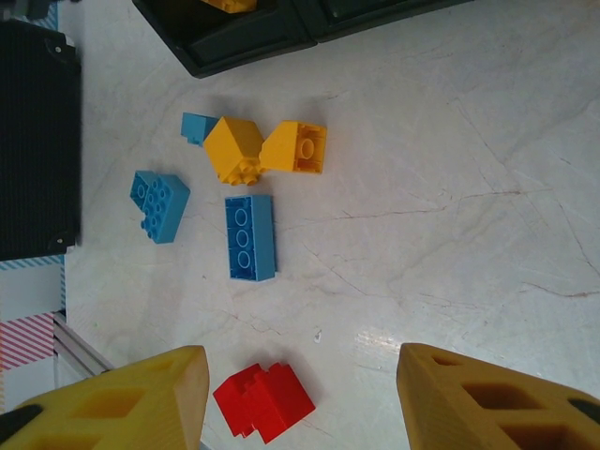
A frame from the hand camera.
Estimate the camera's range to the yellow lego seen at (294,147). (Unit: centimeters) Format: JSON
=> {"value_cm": 22.8}
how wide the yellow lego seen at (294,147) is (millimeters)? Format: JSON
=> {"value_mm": 41}
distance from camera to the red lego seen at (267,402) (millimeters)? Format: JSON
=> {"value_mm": 261}
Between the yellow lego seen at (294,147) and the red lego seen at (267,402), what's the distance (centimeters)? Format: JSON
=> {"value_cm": 17.8}
